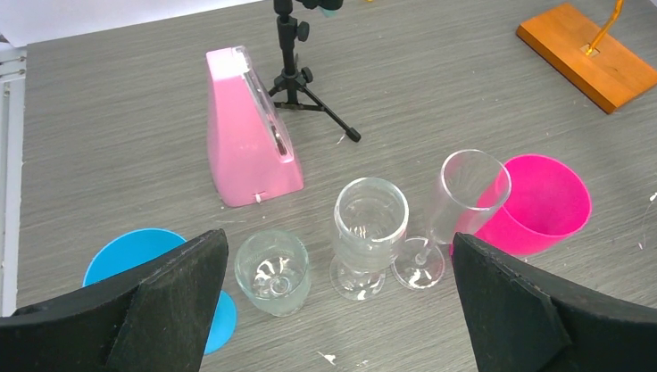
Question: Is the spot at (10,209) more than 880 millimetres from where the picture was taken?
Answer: no

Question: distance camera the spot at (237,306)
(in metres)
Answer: Close to 0.445 metres.

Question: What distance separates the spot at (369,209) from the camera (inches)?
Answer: The spot at (369,209) sits about 13.1 inches away.

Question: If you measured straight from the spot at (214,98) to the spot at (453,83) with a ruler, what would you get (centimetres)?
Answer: roughly 39.8 centimetres

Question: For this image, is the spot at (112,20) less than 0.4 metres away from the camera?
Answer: no

